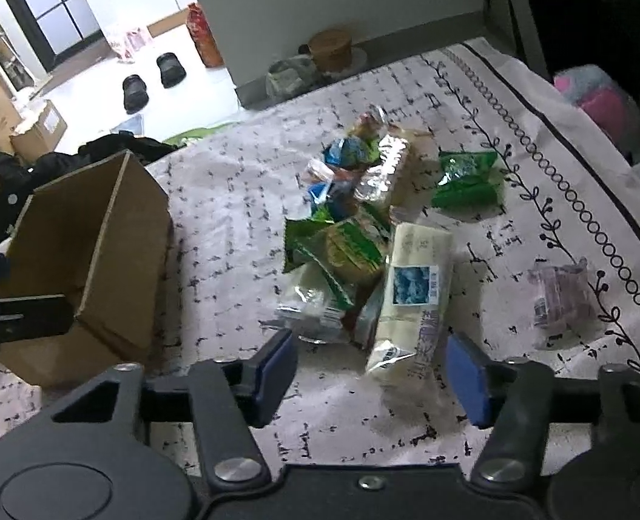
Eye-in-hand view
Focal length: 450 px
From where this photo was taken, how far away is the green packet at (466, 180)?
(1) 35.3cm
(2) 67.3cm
(1) 35.3cm
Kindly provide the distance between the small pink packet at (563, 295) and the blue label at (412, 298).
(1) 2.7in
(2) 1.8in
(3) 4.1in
(3) 4.1in
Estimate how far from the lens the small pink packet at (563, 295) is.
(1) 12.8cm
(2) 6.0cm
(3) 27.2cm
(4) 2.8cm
(3) 27.2cm
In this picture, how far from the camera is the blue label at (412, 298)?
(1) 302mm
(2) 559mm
(1) 302mm
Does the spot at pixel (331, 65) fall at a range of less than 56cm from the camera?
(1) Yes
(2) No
(2) No
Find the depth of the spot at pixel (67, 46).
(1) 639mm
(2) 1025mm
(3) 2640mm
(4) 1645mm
(3) 2640mm
